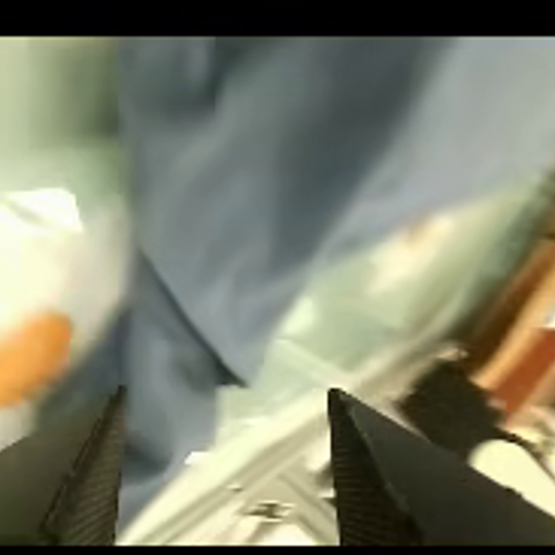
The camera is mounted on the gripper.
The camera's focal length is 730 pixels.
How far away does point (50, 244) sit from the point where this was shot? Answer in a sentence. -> Measured from the camera, point (50, 244) is 8.2 inches away.
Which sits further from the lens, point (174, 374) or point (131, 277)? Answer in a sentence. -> Between point (131, 277) and point (174, 374), the greater distance from the camera belongs to point (174, 374).
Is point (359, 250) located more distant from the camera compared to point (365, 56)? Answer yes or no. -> Yes
